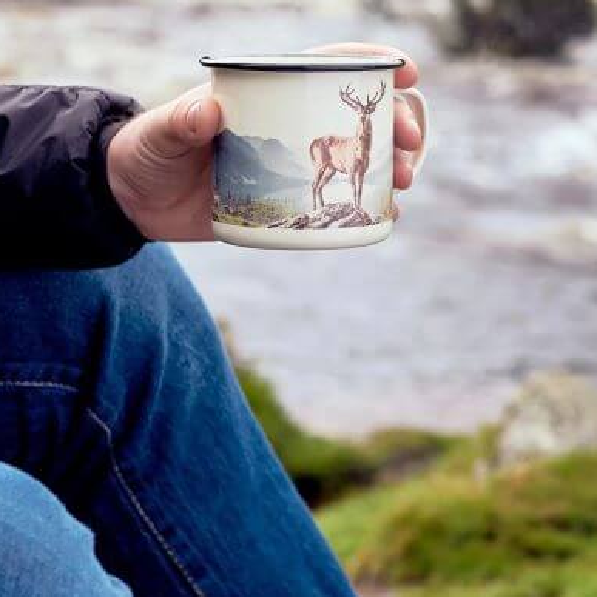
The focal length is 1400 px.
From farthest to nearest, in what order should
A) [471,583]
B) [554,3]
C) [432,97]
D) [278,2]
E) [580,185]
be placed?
[278,2]
[554,3]
[432,97]
[580,185]
[471,583]

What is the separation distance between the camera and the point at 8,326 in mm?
749

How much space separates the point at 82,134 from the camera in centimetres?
76

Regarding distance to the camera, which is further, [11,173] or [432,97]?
[432,97]

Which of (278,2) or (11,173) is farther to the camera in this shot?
(278,2)

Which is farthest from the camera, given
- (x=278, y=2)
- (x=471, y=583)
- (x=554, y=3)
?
(x=278, y=2)

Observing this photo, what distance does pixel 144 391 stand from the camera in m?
0.77

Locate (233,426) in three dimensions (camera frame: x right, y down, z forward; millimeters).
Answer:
(-37, 73, 803)

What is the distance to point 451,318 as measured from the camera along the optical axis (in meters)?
4.86

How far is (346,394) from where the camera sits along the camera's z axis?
3980 mm

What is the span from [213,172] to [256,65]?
0.07 metres

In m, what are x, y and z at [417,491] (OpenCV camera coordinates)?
(0.15, 0.25, 1.81)

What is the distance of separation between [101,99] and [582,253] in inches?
198

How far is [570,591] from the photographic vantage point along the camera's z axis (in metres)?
1.46

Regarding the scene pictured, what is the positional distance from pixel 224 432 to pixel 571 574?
81 cm

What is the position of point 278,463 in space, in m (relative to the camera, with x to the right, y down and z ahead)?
(-0.01, 0.10, 0.84)

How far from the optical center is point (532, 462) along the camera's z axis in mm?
1767

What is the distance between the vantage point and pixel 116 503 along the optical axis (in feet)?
2.48

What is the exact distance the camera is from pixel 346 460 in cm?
248

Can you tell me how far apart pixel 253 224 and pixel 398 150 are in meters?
0.13

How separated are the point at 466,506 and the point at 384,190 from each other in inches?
37.0

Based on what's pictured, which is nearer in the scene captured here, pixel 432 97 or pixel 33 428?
pixel 33 428

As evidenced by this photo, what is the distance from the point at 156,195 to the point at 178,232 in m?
0.03
